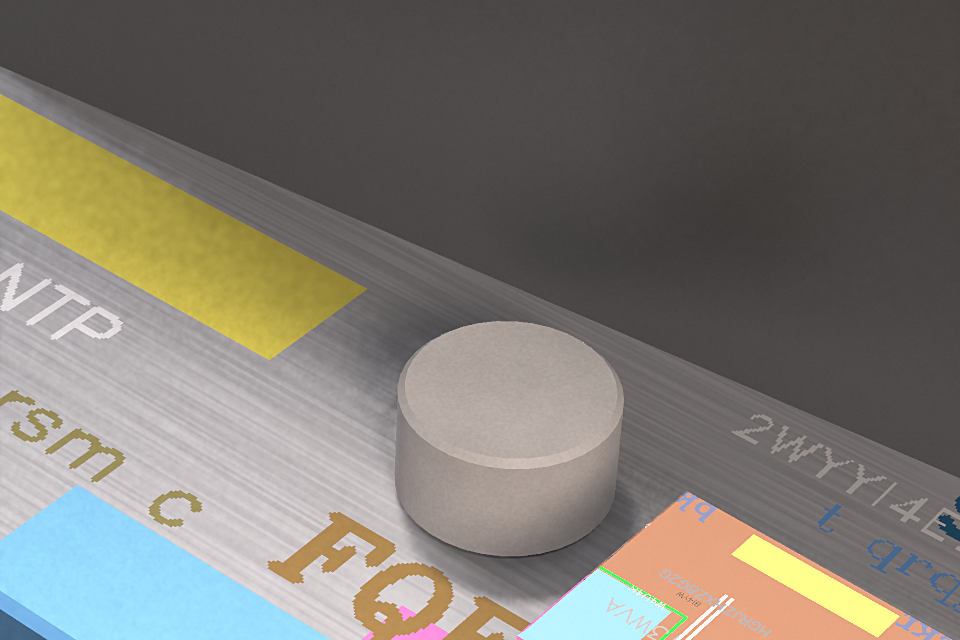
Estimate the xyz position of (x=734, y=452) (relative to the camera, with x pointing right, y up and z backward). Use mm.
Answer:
(50, -26, -552)

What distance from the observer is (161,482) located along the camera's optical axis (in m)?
0.539

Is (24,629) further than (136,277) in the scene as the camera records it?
No

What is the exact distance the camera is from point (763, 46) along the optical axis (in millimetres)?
521

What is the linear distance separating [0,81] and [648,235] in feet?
0.549

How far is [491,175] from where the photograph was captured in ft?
1.893

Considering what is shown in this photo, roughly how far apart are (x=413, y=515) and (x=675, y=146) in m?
0.088

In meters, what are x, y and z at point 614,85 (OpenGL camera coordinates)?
(0.026, 0.045, -0.546)

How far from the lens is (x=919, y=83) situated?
50.6 cm

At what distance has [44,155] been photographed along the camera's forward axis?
620 millimetres

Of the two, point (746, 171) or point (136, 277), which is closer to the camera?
point (746, 171)

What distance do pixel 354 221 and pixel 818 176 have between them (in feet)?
0.388

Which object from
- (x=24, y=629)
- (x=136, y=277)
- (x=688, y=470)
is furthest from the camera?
(x=136, y=277)

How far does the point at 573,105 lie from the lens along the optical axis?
1.820 feet

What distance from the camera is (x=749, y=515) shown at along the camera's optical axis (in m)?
0.538

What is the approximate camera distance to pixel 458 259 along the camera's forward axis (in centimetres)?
59.5

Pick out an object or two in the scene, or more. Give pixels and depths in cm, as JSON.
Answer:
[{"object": "cylinder", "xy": [507, 438], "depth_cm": 51.6}]

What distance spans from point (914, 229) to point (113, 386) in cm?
16.0
